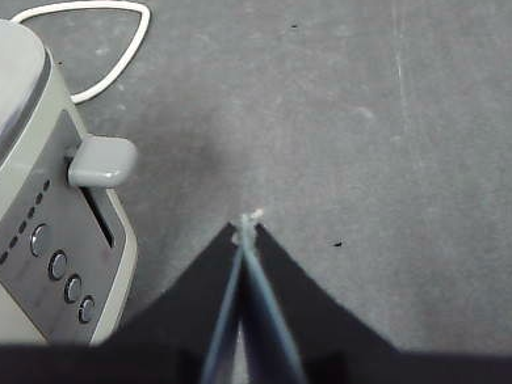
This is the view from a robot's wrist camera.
What vertical correction in the tool frame aligns the tool tip with the button at column 58, row 265? (in centimetres) -> Down by 9.0 centimetres.
how far left-right is the button at column 58, row 265 relative to the hand
(in centimetres) -> Left by 9.0 centimetres.
Tell me whether the jaws would still fall short of the button at column 58, row 265 once pushed 20 centimetres along their axis. True or false? -> False.
